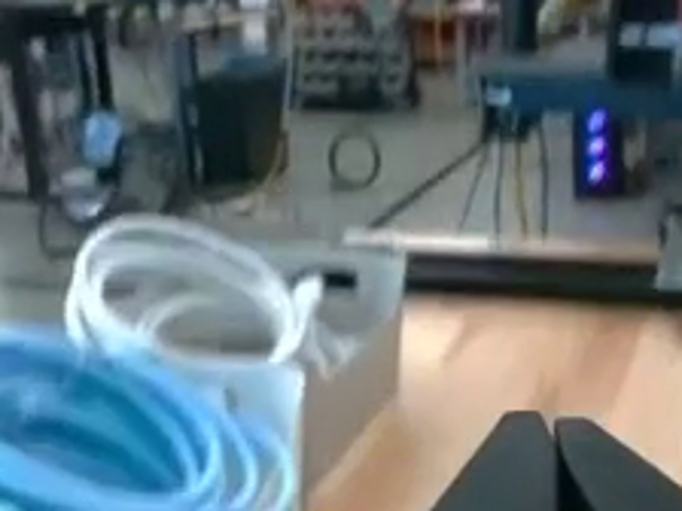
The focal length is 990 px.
depth of the spot at 613,466 ... 89 mm
viewer distance to the spot at 525,393 ... 521 mm
the spot at 491,357 depth value ... 565 mm
lens-to-spot at 680,308 distance ... 605 mm
distance from the spot at 589,336 to the spot at 491,357 ... 63 mm
depth reading for the spot at 589,336 ... 578 mm
measured distance the spot at 525,393 to the spot at 613,466 ... 442 mm
